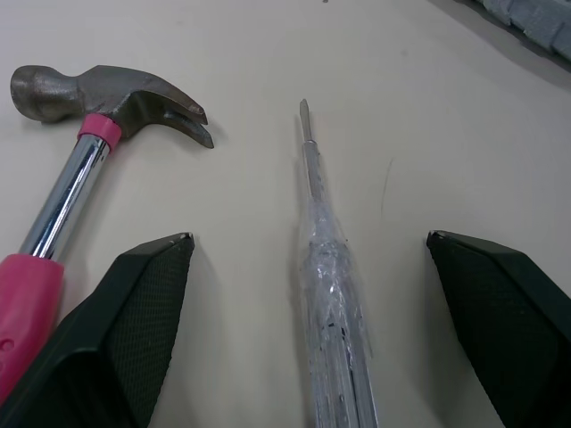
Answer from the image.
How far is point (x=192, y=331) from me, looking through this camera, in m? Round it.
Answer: 0.09
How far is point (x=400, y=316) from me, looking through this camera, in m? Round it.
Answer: 0.09
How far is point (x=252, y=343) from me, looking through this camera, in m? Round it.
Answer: 0.09
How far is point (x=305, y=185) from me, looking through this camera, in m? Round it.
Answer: 0.11
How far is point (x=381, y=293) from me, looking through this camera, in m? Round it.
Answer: 0.10
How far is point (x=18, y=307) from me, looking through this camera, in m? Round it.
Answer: 0.08
